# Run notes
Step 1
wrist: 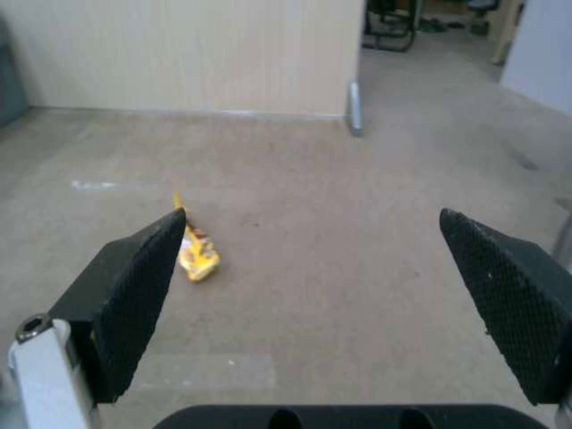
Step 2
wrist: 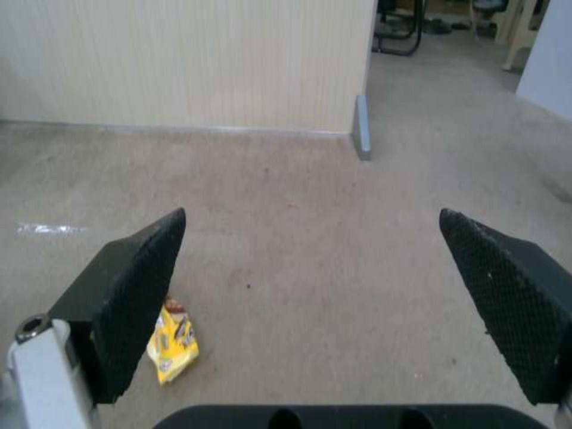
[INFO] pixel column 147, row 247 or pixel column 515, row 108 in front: Pixel column 147, row 247
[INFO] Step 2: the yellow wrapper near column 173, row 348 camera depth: 45.8 centimeters
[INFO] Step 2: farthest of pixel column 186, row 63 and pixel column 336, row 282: Pixel column 186, row 63
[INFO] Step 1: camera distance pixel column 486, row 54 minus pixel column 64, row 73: 99.1 centimeters
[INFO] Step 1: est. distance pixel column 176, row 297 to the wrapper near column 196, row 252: 7.9 centimeters
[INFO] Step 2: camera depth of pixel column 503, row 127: 118.1 centimeters
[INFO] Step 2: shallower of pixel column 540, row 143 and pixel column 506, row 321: Pixel column 506, row 321
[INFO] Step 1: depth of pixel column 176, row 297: 56.8 centimeters
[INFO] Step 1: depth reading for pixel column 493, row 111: 132.0 centimeters
